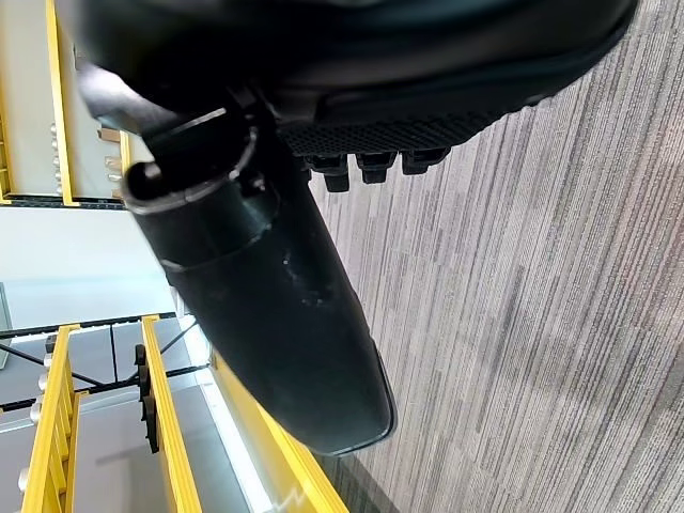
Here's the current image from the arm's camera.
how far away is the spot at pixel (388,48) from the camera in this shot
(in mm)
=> 52 mm
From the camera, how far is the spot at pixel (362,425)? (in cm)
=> 8.9 cm
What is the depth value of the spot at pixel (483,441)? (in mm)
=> 756 mm
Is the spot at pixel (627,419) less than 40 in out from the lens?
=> yes
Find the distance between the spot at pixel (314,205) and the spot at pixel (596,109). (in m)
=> 0.704 m
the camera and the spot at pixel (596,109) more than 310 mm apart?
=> yes
